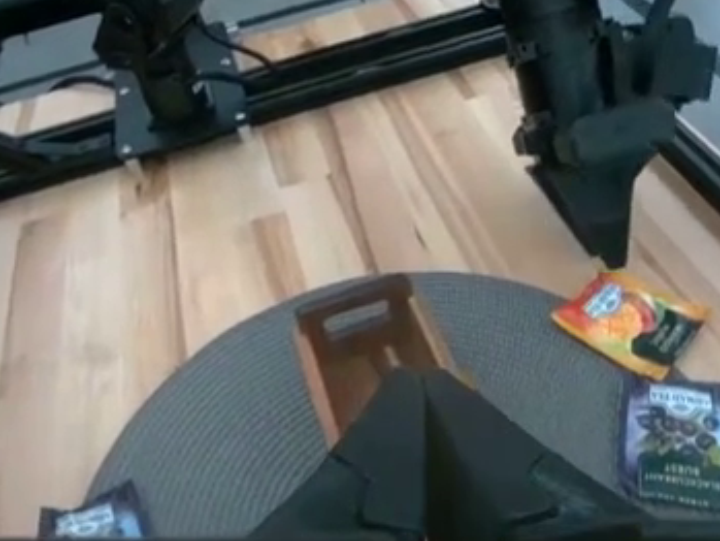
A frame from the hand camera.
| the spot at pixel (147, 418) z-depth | 16.9 inches |
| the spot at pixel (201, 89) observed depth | 24.5 inches |
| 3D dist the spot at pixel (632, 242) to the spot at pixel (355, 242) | 7.8 inches |
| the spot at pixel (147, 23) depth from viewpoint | 21.2 inches |
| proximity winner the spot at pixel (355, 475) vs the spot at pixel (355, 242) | the spot at pixel (355, 475) |
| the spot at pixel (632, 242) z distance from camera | 18.4 inches |
